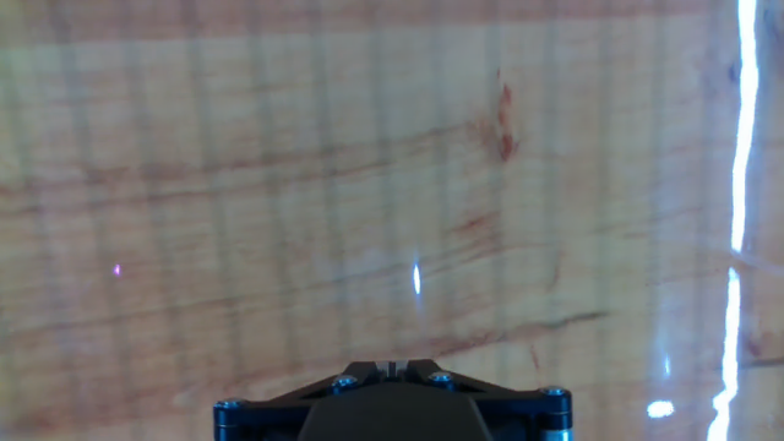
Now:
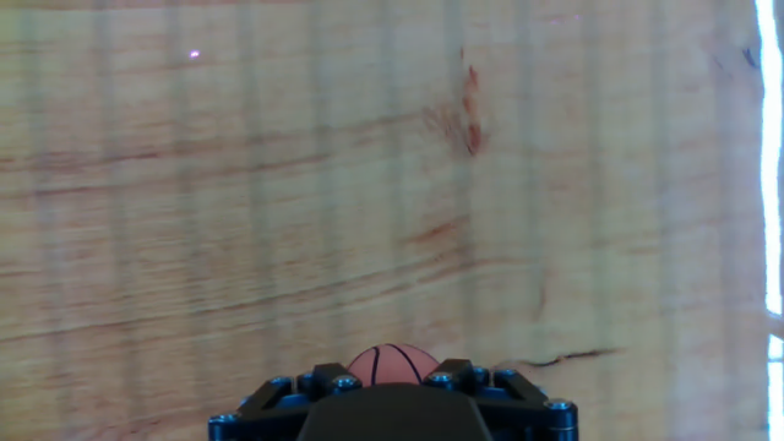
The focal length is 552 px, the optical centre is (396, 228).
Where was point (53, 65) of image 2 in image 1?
[153, 89]
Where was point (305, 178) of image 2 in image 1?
[369, 181]
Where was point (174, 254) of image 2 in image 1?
[263, 245]
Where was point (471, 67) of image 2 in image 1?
[505, 86]
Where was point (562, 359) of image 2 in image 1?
[569, 321]
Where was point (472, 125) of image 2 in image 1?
[505, 135]
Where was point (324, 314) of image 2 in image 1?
[384, 289]
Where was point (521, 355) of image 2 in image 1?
[537, 318]
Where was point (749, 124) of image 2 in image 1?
[727, 131]
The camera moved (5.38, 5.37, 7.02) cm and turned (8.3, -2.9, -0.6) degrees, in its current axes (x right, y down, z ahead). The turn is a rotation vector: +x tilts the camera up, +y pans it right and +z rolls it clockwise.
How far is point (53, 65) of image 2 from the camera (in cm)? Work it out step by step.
In image 1: (153, 89)
Lens distortion: small
Without the rotation = (153, 89) rotated by (-8.3, 2.9, 0.6) degrees = (192, 171)
Disparity in x = 192 - 53 = 139 px
Pixels from centre = 192 - 396 = -204 px
Depth = (focal length · move right - pixels from centre · move ahead) / disparity = (552 · 5.38 - (-204) · 7.02) / 139 = (2969.76 - (-1432.08)) / 139 = 4401.84 / 139 = 31.7 cm
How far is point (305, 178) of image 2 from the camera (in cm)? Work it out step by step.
In image 1: (369, 181)
Lens distortion: small
Without the rotation = (369, 181) rotated by (-8.3, 2.9, 0.6) degrees = (397, 261)
Disparity in x = 397 - 305 = 92 px
Pixels from centre = 397 - 396 = 1 px
Depth = (focal length · move right - pixels from centre · move ahead) / disparity = (552 · 5.38 - 1 · 7.02) / 92 = (2969.76 - 7.02) / 92 = 2962.74 / 92 = 32.2 cm
